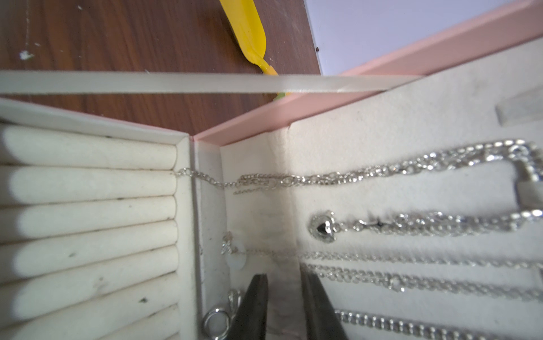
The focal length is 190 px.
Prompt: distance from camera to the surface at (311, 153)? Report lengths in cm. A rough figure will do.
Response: 9 centimetres.

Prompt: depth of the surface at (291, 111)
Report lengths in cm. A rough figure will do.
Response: 9 centimetres.

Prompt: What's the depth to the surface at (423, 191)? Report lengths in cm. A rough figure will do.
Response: 7 centimetres.

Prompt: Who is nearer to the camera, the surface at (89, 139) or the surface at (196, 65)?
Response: The surface at (89, 139).

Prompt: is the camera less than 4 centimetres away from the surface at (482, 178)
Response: No.

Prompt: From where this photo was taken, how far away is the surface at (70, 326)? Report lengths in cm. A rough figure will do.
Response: 7 centimetres.

